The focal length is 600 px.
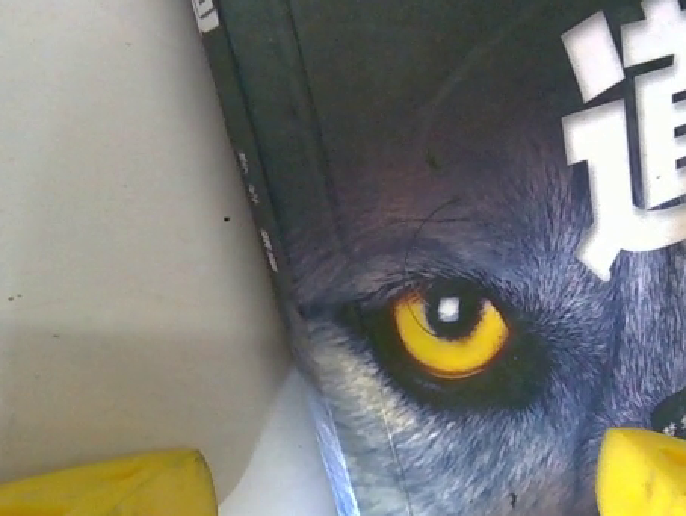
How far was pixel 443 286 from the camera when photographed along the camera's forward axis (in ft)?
0.271

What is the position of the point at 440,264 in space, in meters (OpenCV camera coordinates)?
(0.013, 0.001, 0.081)

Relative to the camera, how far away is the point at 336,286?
0.076 meters

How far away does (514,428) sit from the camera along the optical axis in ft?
0.317

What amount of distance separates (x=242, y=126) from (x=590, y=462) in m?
0.086

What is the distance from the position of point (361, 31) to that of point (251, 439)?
0.059m

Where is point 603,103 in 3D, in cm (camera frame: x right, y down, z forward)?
(3.9, -2.3, 8.6)

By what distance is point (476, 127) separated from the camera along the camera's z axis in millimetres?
78

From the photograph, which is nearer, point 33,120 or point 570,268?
point 33,120

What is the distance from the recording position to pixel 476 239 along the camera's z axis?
8.3 cm

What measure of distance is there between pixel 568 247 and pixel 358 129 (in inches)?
1.60

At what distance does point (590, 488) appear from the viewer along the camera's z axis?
0.109 metres

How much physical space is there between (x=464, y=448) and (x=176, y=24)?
7.3 cm

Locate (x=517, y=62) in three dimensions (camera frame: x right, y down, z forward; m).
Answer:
(0.024, -0.026, 0.078)

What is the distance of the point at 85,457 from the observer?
0.081m

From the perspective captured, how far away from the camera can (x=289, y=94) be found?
0.225 feet

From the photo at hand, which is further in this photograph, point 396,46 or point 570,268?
point 570,268

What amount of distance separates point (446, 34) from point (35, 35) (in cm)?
4.8

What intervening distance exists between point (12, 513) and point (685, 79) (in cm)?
11.4

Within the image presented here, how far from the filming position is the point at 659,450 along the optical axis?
3.08 inches
